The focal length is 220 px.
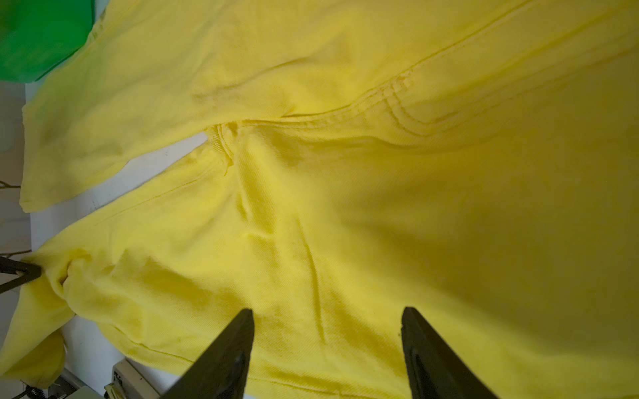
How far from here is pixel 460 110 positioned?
0.389ft

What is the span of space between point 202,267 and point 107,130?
0.23 metres

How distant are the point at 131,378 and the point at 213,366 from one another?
34.1 centimetres

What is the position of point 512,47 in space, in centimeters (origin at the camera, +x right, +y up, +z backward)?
(8.8, 6.6, -10.7)

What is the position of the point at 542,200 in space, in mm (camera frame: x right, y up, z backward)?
(104, -3, -108)

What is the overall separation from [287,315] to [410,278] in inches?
3.61

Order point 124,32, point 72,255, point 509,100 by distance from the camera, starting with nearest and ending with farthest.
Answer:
point 509,100
point 124,32
point 72,255

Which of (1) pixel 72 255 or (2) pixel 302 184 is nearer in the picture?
(2) pixel 302 184

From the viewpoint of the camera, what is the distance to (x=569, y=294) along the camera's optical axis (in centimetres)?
10.3

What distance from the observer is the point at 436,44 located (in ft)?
0.39

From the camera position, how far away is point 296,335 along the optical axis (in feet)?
0.52

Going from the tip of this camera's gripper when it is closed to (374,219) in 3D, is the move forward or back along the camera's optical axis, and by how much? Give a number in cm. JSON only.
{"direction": "forward", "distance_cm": 4.2}

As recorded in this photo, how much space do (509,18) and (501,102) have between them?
3.6 cm

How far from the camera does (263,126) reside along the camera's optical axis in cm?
16.6

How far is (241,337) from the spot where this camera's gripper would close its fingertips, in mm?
33

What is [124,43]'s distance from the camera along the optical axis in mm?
283

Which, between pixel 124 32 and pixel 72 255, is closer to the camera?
pixel 124 32

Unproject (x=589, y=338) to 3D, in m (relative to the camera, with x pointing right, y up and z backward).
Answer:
(0.116, -0.060, -0.099)

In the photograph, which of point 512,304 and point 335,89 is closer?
point 512,304

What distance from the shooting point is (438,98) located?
0.12 meters

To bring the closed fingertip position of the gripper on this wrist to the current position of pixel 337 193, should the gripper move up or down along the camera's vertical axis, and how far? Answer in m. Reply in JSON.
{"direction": "up", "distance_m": 0.051}

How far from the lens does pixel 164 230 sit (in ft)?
0.77

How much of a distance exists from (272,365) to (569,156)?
21.9 centimetres

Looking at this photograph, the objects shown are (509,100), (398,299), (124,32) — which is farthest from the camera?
(124,32)

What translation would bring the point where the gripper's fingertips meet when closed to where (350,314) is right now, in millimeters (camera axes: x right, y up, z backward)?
(17, -22, -51)

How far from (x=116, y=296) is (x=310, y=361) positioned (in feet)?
0.91

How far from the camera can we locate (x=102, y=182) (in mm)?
313
